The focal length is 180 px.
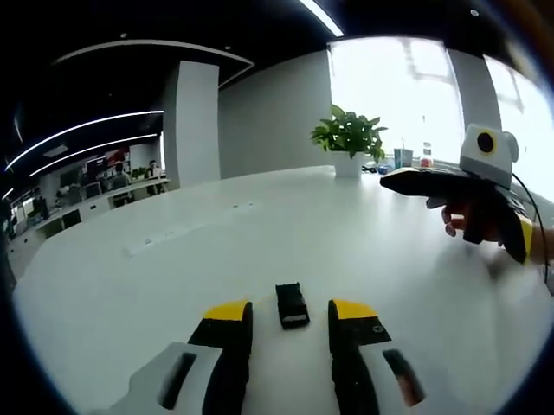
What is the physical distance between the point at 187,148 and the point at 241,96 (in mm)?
1467

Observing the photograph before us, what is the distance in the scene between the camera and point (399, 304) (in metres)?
0.12

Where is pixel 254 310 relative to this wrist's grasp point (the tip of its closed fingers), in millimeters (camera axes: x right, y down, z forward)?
(-22, 21, 2)

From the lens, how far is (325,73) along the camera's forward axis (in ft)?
6.08

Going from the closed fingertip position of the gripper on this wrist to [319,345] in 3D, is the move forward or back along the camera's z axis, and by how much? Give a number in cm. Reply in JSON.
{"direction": "back", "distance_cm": 3.0}

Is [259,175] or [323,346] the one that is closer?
[323,346]

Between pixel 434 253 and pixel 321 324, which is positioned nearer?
pixel 321 324

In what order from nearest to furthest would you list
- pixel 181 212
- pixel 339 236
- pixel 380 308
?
1. pixel 380 308
2. pixel 339 236
3. pixel 181 212

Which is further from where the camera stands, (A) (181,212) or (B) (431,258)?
(A) (181,212)

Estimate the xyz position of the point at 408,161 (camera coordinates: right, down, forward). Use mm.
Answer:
(516, -238, 620)

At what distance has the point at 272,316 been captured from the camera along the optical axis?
0.398ft

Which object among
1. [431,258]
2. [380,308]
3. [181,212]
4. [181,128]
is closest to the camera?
[380,308]

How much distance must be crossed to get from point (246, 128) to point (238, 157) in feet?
1.88

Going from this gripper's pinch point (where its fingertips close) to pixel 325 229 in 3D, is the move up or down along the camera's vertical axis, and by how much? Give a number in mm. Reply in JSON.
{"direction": "up", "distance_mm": 33}

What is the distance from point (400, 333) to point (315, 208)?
29.6cm

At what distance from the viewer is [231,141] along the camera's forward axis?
10.234 ft

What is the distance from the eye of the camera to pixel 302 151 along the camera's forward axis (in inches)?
95.93

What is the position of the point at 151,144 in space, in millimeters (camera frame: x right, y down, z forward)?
(-3969, -2167, 4055)

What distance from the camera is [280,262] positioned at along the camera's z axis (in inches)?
7.52

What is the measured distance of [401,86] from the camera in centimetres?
145.7

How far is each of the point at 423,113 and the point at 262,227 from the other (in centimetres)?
237.4

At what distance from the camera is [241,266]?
7.26 inches

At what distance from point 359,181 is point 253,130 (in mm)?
2560

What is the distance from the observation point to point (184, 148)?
203.2cm

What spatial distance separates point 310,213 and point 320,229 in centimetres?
7.3

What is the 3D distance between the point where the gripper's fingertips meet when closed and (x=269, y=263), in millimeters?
68

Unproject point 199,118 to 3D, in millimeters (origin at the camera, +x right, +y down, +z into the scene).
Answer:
(-1179, -1355, 2048)
